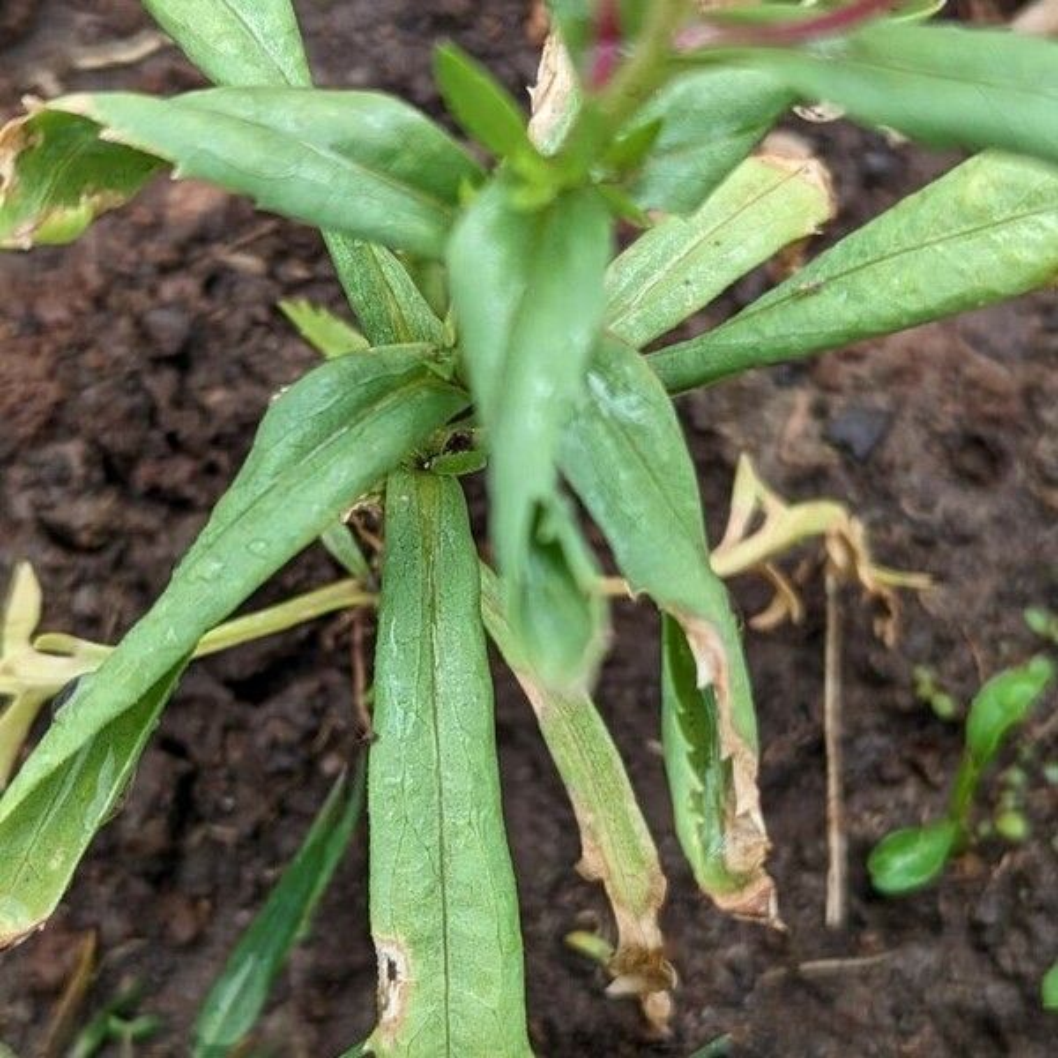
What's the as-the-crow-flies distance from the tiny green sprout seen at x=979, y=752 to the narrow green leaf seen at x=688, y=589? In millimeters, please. 70
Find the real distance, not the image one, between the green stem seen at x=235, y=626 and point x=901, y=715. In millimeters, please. 77
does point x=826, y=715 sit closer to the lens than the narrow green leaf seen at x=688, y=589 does no
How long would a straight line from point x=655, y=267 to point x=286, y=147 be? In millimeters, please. 51
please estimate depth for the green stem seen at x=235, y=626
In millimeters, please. 231
